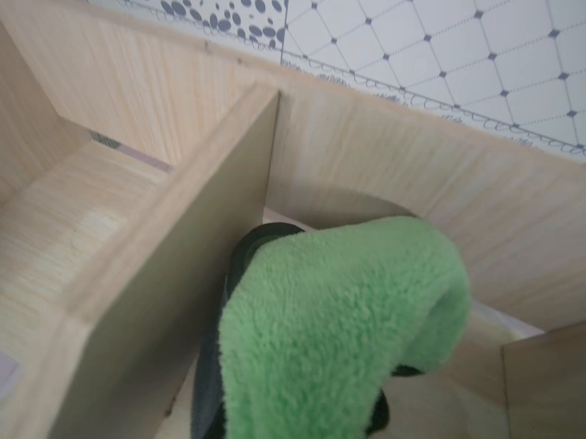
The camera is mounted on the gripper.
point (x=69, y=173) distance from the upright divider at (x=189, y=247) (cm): 20.6
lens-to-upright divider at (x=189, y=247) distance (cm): 7.8
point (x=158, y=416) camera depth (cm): 11.4
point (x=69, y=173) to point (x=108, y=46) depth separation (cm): 7.2
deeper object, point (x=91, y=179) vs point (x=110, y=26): point (x=91, y=179)
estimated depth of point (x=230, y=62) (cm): 10.7
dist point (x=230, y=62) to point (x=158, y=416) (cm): 15.9
